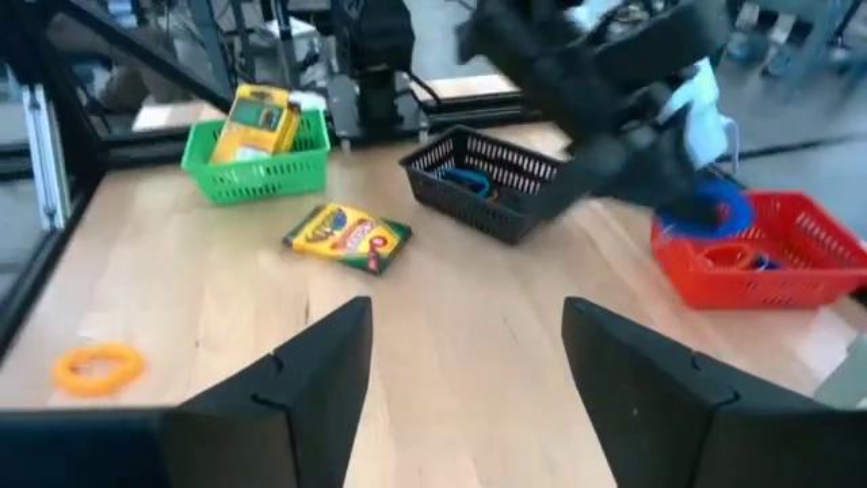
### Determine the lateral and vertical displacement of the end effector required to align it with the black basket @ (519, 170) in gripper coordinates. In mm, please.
88 millimeters right and 44 millimeters down

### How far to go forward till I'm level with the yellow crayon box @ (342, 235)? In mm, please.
320 millimeters

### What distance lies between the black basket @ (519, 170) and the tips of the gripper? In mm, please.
413 millimeters

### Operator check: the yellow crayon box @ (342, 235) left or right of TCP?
left

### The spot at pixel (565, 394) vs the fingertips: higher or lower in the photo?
lower

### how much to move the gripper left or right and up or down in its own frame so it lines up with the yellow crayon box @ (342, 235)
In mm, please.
101 millimeters left and 93 millimeters down

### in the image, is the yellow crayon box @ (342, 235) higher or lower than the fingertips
higher

